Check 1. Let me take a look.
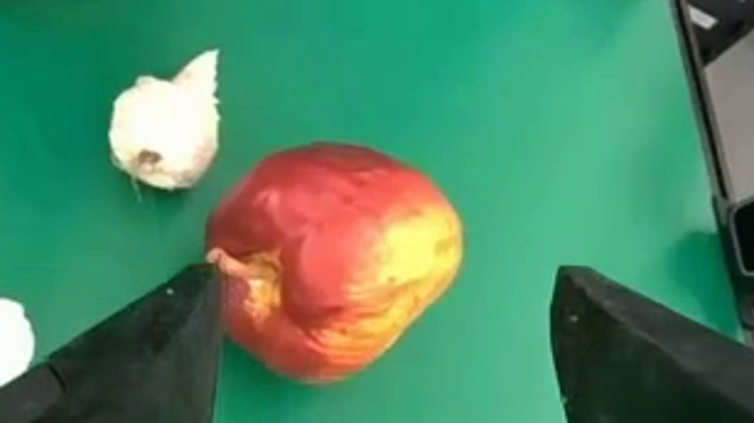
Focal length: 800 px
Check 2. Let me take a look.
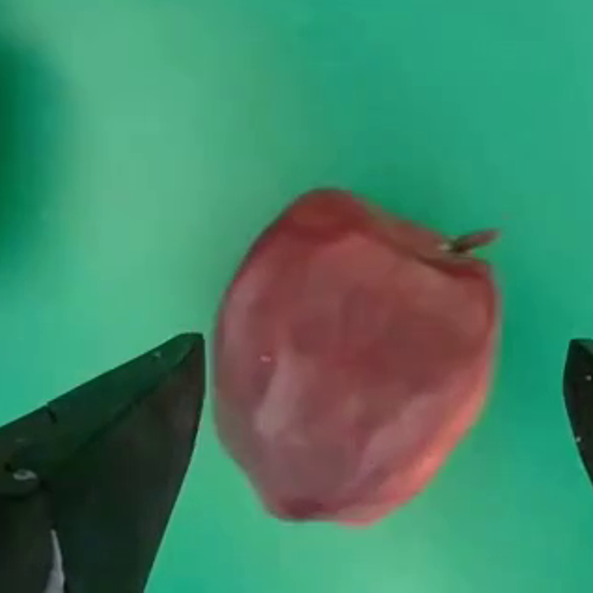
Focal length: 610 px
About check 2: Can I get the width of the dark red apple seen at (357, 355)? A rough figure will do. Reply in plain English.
About 0.06 m.
